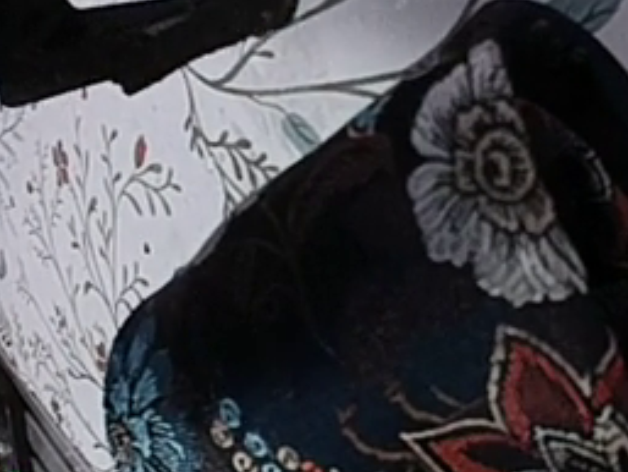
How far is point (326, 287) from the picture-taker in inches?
3.36

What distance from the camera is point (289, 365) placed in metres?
0.087

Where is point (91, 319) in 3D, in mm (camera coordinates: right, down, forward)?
(-86, 32, 315)

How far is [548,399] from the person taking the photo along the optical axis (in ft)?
0.238

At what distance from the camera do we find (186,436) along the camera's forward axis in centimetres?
9.6

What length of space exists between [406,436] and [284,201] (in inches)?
1.15

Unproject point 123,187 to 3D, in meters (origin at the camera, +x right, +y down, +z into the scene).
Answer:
(-0.063, -0.015, 0.269)

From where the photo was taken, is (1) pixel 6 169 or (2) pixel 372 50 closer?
(2) pixel 372 50

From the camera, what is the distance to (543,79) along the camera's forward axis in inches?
3.79

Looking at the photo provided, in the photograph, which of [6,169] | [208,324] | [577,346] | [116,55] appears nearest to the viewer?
[577,346]

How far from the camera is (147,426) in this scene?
10.2cm

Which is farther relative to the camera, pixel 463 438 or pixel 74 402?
pixel 74 402

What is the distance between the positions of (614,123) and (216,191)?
0.441 ft

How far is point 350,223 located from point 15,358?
0.401 meters

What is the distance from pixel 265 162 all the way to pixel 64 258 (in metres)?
0.169

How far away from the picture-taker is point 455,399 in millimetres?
77

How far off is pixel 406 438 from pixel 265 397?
0.055ft

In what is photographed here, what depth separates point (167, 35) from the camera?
143 millimetres

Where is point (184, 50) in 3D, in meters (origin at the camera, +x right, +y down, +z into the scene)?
(-0.024, -0.032, 0.145)

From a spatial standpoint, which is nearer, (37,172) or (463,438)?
(463,438)

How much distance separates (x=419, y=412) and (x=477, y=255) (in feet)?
0.054

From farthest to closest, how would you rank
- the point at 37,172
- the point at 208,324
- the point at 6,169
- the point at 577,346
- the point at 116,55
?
1. the point at 6,169
2. the point at 37,172
3. the point at 116,55
4. the point at 208,324
5. the point at 577,346

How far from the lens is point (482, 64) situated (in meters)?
0.079
